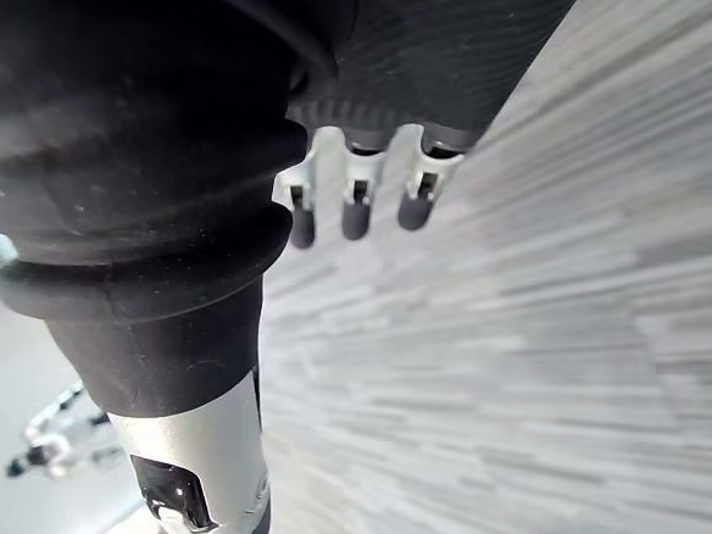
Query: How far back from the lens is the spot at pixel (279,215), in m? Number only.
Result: 0.067
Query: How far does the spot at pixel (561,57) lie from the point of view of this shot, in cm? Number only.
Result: 52.5
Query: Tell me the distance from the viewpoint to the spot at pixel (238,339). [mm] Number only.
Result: 76
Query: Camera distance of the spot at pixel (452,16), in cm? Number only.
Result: 6.6
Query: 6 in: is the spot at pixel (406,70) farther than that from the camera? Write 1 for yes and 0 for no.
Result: 0
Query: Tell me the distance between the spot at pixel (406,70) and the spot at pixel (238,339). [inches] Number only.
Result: 2.6
